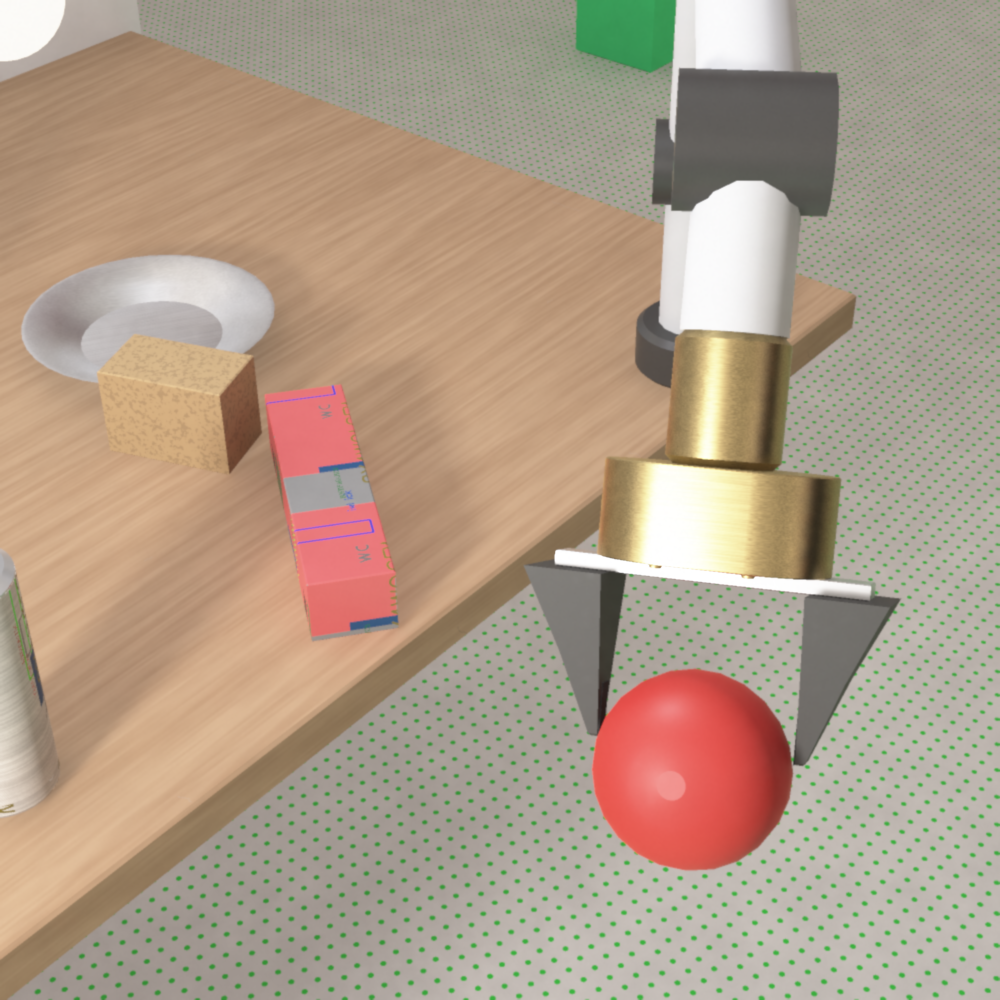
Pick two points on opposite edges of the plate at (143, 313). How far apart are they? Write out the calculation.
Physical span ≈ 16.6 cm
Endpoints: (22, 338), (267, 289)
Span in pixels = √((267 − 22)² + (338 − 289)²) = 250 px
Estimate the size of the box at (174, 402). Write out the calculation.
Physical span ≈ 9.8 cm
Endpoints: (99, 388), (259, 418)
Span in pixels = √((259 − 99)² + (418 − 388)²) = 163 px
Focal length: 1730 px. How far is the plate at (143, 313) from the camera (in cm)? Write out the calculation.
Distance from the camera = focal length × physical span / span in pixels = 1730 × 16.6 / 250 = 114.9 cm
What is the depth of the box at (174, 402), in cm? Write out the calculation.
Distance from the camera = focal length × physical span / span in pixels = 1730 × 9.8 / 163 = 104.0 cm
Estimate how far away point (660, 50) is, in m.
3.12
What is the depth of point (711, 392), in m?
0.62
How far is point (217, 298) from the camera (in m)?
1.20
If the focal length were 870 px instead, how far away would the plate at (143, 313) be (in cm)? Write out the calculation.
Distance from the camera = focal length × physical span / span in pixels = 870 × 16.6 / 250 = 57.8 cm
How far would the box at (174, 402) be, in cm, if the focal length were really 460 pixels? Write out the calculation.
Distance from the camera = focal length × physical span / span in pixels = 460 × 9.8 / 163 = 27.7 cm
